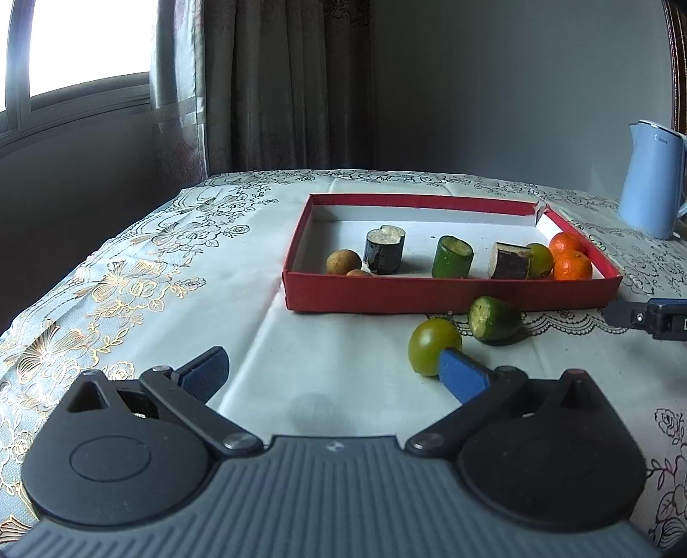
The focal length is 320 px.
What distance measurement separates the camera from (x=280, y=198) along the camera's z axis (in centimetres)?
48.5

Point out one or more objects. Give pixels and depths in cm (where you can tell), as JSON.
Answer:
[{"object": "light blue kettle", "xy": [651, 180]}, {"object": "green tomato", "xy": [541, 259], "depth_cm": 25.9}, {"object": "floral lace cloth", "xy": [142, 274]}, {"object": "red shallow box", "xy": [451, 296], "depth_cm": 22.2}, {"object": "green cut fruit", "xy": [494, 319], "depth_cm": 19.2}]

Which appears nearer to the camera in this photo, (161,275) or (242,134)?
(161,275)

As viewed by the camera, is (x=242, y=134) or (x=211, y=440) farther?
(x=242, y=134)

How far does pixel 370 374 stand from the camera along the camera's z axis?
0.187 metres

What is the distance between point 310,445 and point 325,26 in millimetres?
1276

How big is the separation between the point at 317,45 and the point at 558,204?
0.811 m

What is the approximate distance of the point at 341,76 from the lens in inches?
41.21

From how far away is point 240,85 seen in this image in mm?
649

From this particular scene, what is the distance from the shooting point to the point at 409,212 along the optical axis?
14.97 inches

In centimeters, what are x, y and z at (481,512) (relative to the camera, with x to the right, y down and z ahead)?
(2.5, 4.0, 3.8)

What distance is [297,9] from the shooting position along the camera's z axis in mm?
692

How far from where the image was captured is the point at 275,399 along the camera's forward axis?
17.0 centimetres

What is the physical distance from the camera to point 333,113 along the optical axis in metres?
1.128

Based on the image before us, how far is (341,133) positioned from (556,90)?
87.8 centimetres

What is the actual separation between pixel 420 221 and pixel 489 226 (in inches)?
3.70

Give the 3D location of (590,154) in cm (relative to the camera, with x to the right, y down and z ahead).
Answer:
(96.6, -44.6, 85.7)

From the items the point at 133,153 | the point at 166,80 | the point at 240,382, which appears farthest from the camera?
the point at 133,153
